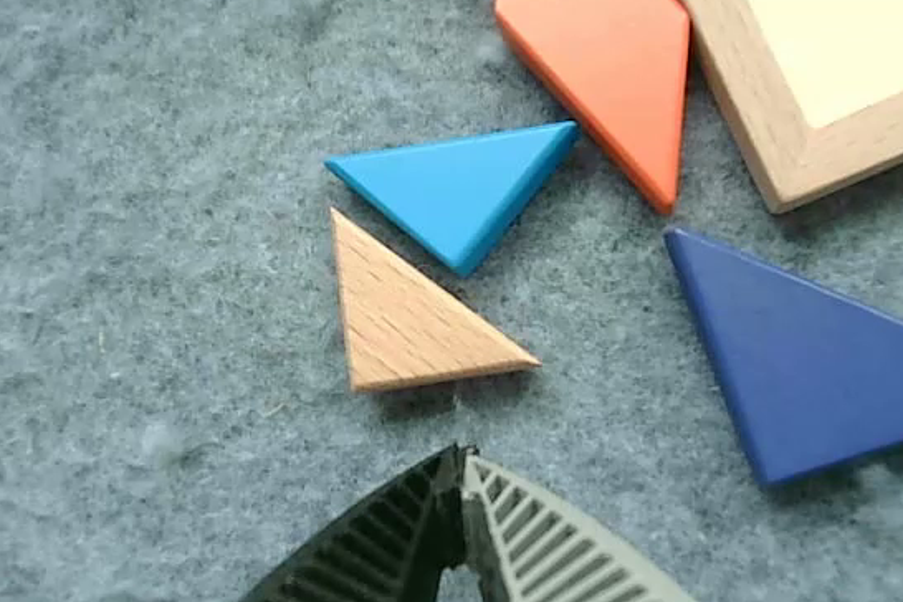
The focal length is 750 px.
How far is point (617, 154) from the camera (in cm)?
13.2
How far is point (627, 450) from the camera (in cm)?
13.5
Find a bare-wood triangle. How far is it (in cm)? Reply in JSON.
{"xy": [407, 316], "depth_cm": 13.3}
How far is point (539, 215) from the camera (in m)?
0.141
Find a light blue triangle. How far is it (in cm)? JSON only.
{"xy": [455, 186], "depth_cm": 13.4}
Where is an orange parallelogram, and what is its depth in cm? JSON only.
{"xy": [602, 53], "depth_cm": 13.2}
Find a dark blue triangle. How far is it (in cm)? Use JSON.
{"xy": [834, 367], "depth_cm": 12.2}
